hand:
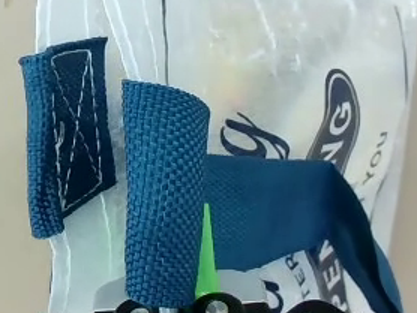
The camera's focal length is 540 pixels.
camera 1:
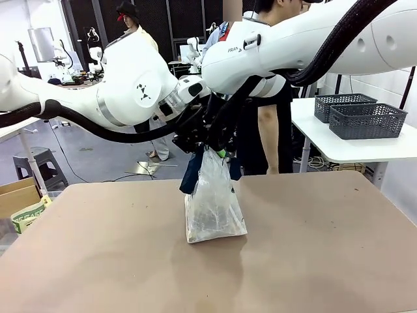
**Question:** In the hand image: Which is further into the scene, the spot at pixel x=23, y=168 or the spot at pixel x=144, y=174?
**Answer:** The spot at pixel x=23, y=168 is the farther one.

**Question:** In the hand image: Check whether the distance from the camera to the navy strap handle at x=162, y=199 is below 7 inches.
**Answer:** Yes.

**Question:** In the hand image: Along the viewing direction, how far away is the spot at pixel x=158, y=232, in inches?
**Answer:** It's about 4.2 inches away.

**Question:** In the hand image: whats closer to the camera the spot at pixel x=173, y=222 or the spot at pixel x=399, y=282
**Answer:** the spot at pixel x=173, y=222

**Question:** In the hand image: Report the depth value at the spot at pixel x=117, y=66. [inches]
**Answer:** 4.9 inches from the camera.

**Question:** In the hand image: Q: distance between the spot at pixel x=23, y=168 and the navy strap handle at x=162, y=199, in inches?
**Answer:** ~14.2 inches

